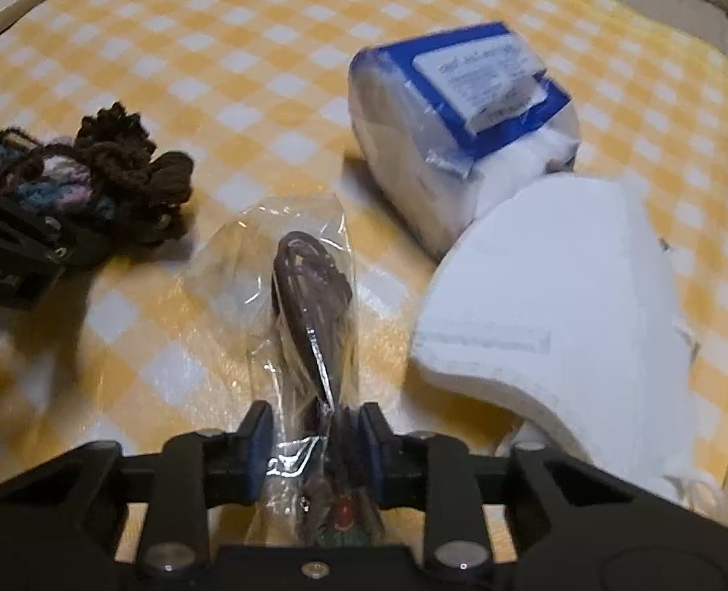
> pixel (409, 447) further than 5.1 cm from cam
yes
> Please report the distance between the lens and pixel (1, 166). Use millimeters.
160 mm
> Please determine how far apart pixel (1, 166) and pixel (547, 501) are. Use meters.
0.216 m
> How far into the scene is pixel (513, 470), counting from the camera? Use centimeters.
8.6 cm
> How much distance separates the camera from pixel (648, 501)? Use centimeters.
6.4 cm
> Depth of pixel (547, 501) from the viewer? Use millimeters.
69 mm
